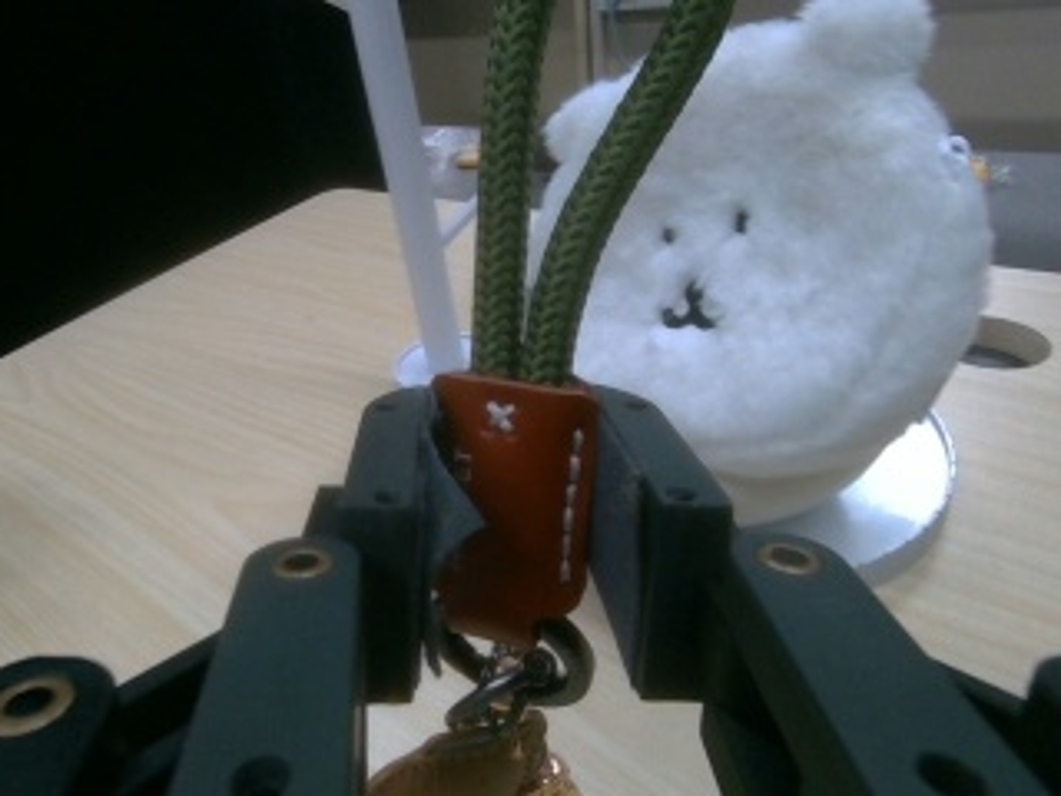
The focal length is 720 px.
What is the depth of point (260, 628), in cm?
6.0
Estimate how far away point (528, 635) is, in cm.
9.2
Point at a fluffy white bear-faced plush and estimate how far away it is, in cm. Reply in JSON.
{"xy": [790, 283], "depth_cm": 18.9}
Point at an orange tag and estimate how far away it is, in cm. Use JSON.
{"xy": [522, 426], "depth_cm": 8.8}
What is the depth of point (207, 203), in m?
1.143
